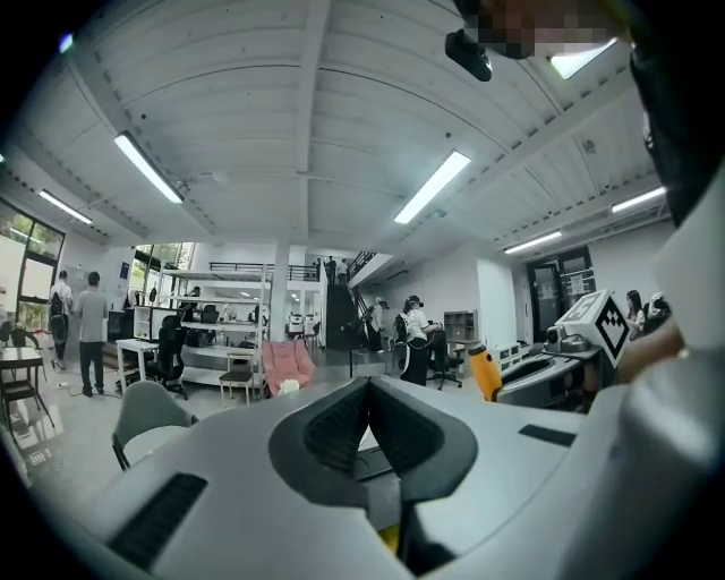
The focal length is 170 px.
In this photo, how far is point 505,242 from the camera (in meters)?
3.203

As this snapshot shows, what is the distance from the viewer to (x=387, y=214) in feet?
8.893

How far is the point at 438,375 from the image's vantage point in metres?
3.040

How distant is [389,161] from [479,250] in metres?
2.815

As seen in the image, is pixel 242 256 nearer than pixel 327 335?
No

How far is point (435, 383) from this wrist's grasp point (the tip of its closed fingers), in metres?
3.443

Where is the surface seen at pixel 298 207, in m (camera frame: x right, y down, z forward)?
(-1.068, -1.329, 2.431)

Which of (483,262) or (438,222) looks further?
(483,262)

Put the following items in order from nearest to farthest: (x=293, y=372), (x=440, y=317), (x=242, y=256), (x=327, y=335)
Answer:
1. (x=293, y=372)
2. (x=440, y=317)
3. (x=327, y=335)
4. (x=242, y=256)

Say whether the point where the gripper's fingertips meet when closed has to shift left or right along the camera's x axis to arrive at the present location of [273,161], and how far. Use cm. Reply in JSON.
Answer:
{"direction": "left", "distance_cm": 105.6}

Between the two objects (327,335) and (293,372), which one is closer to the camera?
(293,372)

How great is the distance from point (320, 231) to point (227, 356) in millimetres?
2680

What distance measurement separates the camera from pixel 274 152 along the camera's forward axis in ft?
4.602

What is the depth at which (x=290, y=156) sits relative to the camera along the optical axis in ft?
4.919

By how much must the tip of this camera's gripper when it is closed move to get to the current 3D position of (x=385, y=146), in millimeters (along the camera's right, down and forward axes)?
(190, -1553, 1334)

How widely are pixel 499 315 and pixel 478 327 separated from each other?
70.8 centimetres

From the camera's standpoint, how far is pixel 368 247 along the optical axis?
3522mm

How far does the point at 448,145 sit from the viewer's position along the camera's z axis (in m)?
1.344

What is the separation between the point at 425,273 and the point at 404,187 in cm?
299.8

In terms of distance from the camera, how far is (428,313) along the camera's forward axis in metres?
4.493

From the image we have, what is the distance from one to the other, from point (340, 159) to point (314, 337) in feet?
15.255

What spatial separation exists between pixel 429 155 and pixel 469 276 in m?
2.641

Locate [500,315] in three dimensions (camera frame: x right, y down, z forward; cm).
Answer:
(295.8, 51.6, 321.9)

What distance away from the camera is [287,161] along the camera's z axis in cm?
155.1

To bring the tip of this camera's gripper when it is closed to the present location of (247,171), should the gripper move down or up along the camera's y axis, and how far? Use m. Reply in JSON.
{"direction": "up", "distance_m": 1.526}

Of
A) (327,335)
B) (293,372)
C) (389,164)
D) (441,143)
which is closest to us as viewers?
(441,143)

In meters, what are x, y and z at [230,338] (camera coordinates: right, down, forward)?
(-3.571, 1.210, 3.736)
